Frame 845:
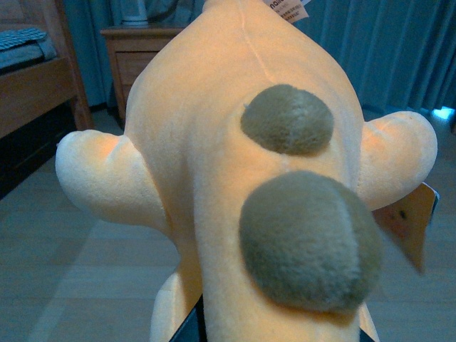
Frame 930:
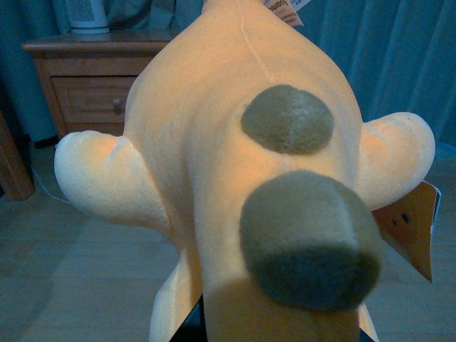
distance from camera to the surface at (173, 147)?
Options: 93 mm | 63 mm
93 mm
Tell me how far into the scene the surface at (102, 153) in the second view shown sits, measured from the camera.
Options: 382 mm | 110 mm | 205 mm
110 mm
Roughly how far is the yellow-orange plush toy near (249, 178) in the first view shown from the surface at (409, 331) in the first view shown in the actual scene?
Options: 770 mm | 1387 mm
770 mm
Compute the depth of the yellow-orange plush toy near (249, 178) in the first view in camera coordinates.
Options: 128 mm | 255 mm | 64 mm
64 mm
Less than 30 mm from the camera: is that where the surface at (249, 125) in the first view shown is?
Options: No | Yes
No
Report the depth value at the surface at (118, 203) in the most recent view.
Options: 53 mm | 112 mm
112 mm
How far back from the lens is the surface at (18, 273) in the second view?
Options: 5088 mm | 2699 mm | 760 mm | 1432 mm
760 mm
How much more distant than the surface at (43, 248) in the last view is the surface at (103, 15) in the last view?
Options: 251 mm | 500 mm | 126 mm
126 mm
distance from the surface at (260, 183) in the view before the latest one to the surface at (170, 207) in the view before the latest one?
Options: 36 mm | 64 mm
64 mm
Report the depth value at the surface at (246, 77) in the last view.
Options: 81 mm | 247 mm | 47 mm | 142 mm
81 mm
